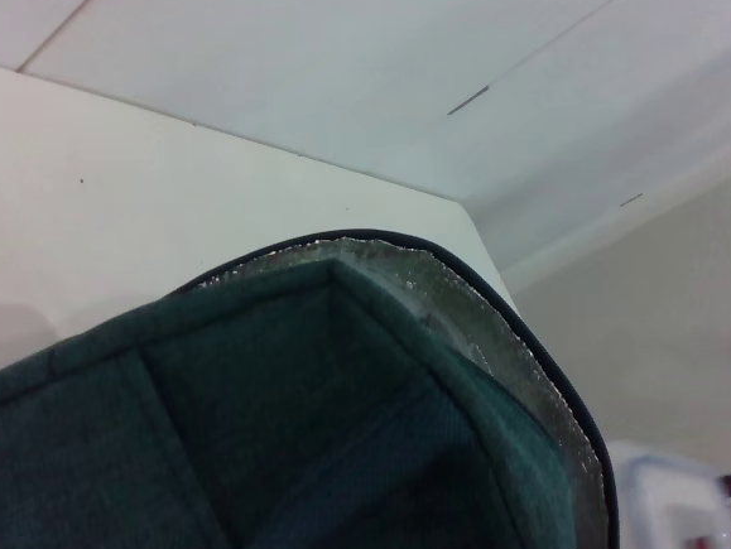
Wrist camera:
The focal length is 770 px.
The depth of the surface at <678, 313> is 149.1 cm.
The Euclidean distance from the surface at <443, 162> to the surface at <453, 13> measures 27.2 cm.
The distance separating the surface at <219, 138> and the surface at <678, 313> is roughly 117.4 cm.
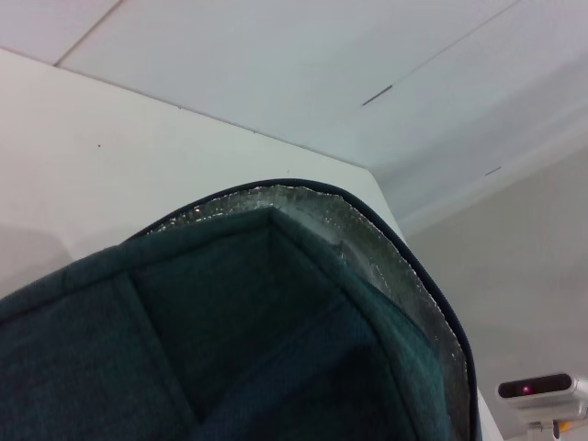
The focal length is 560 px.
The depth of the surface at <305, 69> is 57.6 cm.
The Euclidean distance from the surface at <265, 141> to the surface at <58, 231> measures 35.4 cm.
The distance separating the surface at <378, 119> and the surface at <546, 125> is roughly 48.9 cm.
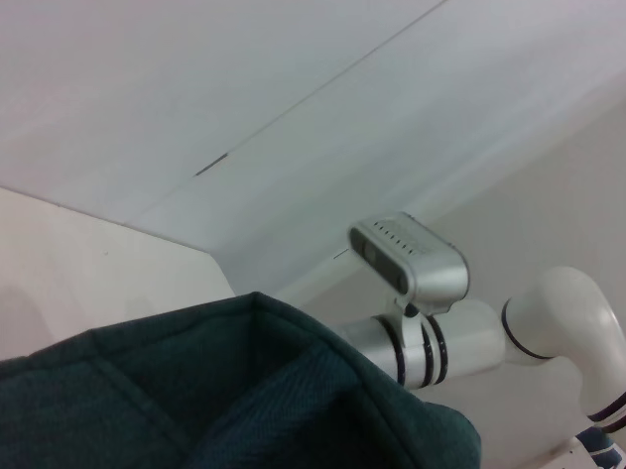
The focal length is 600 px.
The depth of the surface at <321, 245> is 118.0 cm.
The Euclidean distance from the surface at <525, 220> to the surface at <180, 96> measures 114.6 cm.
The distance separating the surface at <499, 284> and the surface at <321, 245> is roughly 54.9 cm.
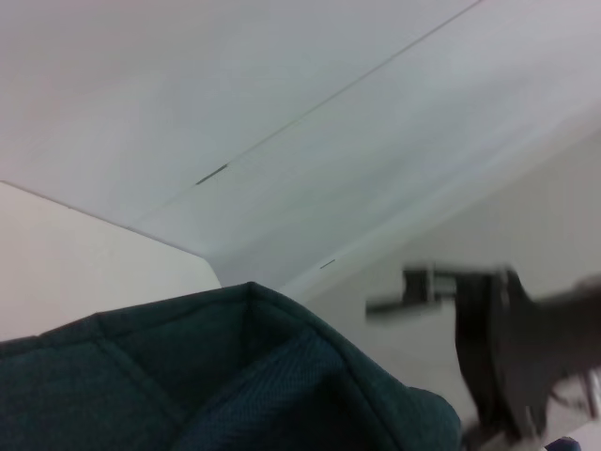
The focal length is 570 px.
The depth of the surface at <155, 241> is 76.7 cm.
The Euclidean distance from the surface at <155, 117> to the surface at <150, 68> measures 7.0 cm.
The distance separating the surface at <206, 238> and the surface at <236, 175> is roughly 17.5 cm.
